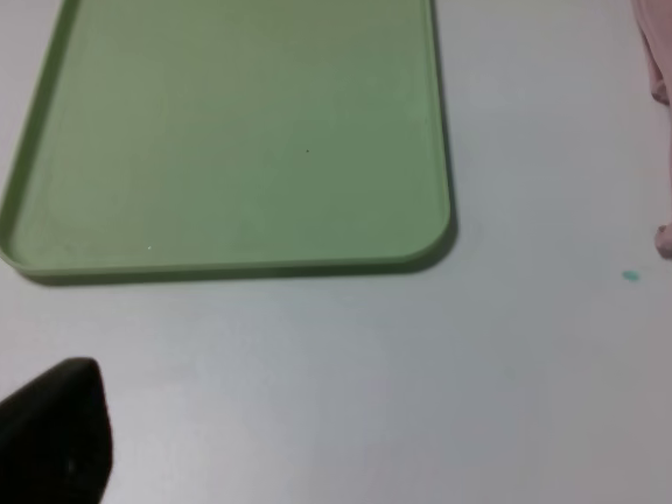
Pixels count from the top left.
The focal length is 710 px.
forward gap from the gripper tips along the tool axis to the tray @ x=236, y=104:
0.344 meters
the tray side relative to gripper (left/right):
left
